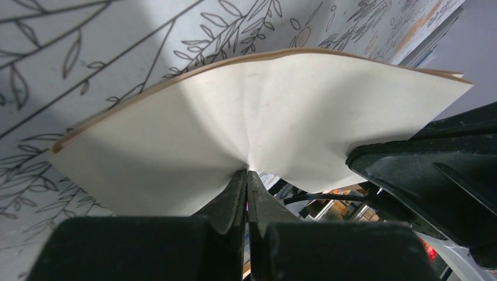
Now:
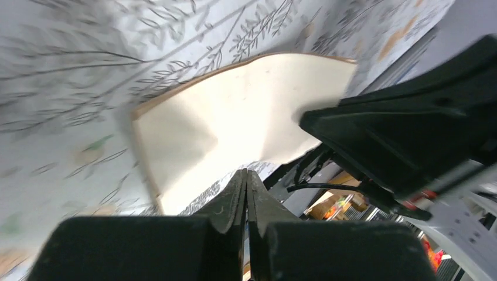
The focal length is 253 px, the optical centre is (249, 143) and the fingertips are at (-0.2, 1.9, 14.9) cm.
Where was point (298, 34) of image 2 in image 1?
[288, 44]
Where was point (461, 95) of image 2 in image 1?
out of view
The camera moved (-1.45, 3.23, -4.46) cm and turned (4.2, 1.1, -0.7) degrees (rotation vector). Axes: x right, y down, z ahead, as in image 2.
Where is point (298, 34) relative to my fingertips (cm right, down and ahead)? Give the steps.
Match in image 1: (288, 44)
Lens distortion: small
Without the rotation = (288, 44) rotated by (-4.2, -1.1, 0.7) degrees = (283, 66)
Parallax in y = 66 - 34 = 32 px
Pixels from centre = 66 - 143 = -77 px
Depth = (focal length * move down - pixels from centre * move ahead) / parallax = (253 * 3.23 - (-77) * (-4.46)) / 32 = (817.19 - 343.42) / 32 = 473.77 / 32 = 14.8 cm
Right of the camera = (x - centre x) * depth / focal length = (298 - 249) * 14.8 / 253 = 2.9 cm
Down from the camera = (y - centre y) * depth / focal length = (34 - 143) * 14.8 / 253 = -6.4 cm
Offset = (right, down, depth) - fingertips = (2.9, -6.4, 14.8) - (-0.2, 1.9, 14.9) = (3.1, -8.3, -0.1) cm
If I closed now, would that point be between the fingertips? no
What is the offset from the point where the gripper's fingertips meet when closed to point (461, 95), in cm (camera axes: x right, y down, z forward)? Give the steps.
Match in image 1: out of view, so can't triangulate
Depth: about 13.5 cm
Right of the camera: about 11.5 cm
Down from the camera: about -2.6 cm
Offset = (right, down, depth) - fingertips = (11.5, -2.6, 13.5) - (-0.2, 1.9, 14.9) = (11.7, -4.5, -1.4) cm
If I closed now, would that point be between the fingertips? no
